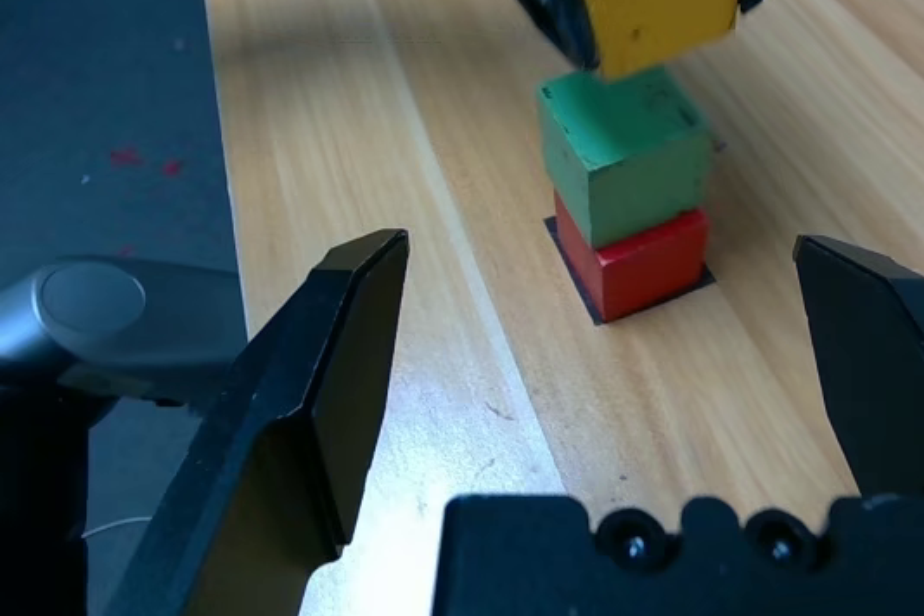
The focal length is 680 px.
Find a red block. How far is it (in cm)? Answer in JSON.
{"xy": [634, 263], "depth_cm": 22.6}
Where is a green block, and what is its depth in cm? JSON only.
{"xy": [627, 153], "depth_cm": 19.2}
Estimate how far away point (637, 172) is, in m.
0.197
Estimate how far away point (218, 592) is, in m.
0.065
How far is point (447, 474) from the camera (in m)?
0.222
